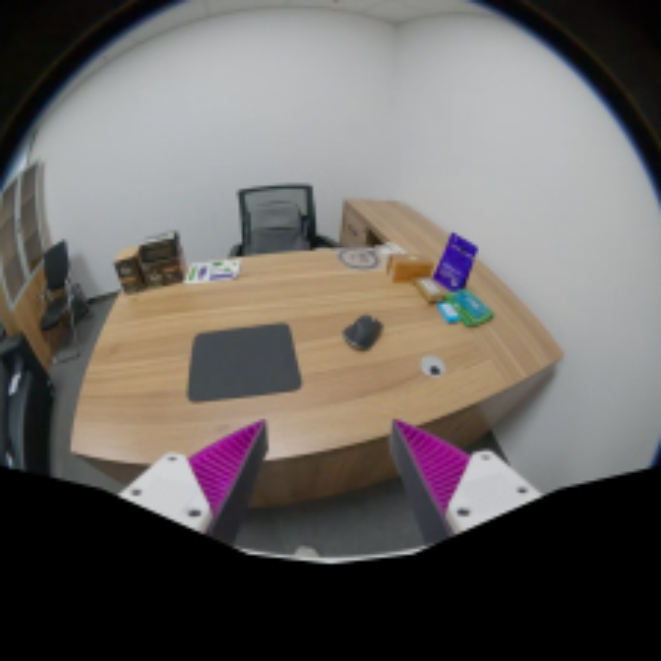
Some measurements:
### please estimate depth for the wooden desk seen at (178,414)
Report lengths in centimetres.
45 cm

### how much further is the black office chair seen at (275,216) than the dark grey mouse mat seen at (243,361) from the cam
Report lengths in centimetres.
65 cm

### Tell me how far it is between the dark grey mouse mat seen at (243,361) and the wooden desk seen at (178,414). Report lengths in centimetres.
20 cm

### The surface at (326,284) to the black office chair seen at (275,216), how far (centimetres)?
65 cm

### I need the actual distance from the surface at (438,320) to the surface at (376,538), not the on-screen one. Report lengths in centimetres.
96 cm

### What depth does the camera see the surface at (178,216) at (centimetres)?
163 cm

### depth of the surface at (438,320)
Report lengths in centimetres.
74 cm

### If I'm looking through this camera, how far away is the surface at (485,423) (centimetres)?
81 cm

